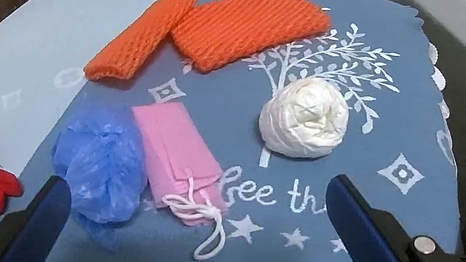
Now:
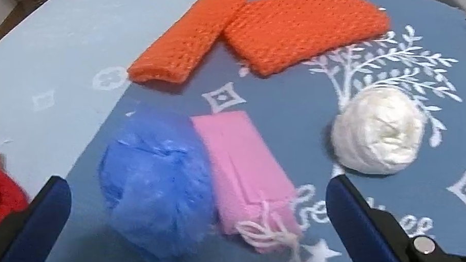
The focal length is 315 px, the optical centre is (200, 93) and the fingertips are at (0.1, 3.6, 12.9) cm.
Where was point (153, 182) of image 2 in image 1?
[91, 159]
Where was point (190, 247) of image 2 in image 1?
[119, 214]
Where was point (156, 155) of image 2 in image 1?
[95, 137]
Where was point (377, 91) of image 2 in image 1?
[303, 81]
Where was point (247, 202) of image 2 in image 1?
[175, 179]
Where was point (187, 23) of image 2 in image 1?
[137, 26]
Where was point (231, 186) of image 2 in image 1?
[162, 165]
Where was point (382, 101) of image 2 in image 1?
[303, 88]
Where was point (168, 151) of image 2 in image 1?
[106, 133]
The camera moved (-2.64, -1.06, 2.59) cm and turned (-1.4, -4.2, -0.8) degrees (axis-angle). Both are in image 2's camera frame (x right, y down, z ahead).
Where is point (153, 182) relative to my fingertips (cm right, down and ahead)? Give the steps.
Same point in image 1: (91, 159)
Lens distortion: too large to triangulate
Estimated depth ≈ 14.3 cm
Right of the camera ≈ -2.2 cm
Down from the camera ≈ 4.2 cm
From the fingertips = (right, down, depth) - fingertips = (-2.2, 4.2, 14.3) - (0.1, 3.6, 12.9) = (-2.3, 0.6, 1.4) cm
Would the fingertips close on that exact spot? maybe
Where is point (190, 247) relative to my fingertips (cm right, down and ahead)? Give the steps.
Same point in image 1: (119, 214)
Lens distortion: too large to triangulate
Estimated depth ≈ 12.7 cm
Right of the camera ≈ -0.4 cm
Down from the camera ≈ 6.8 cm
From the fingertips = (right, down, depth) - fingertips = (-0.4, 6.8, 12.7) - (0.1, 3.6, 12.9) = (-0.5, 3.2, -0.2) cm
Would the fingertips close on that exact spot? no
